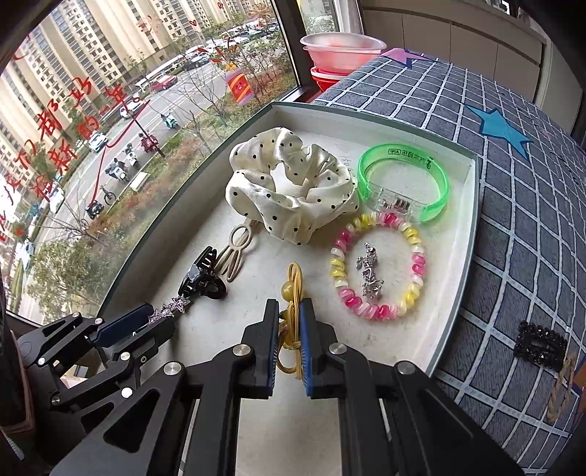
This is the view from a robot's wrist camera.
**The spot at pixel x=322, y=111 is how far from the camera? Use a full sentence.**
As far as I can tell, the spot at pixel x=322, y=111 is 187 millimetres from the camera.

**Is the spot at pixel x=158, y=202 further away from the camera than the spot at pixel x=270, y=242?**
Yep.

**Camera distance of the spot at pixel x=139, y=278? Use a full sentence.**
From the viewpoint of this photo, the spot at pixel x=139, y=278 is 162 millimetres away.

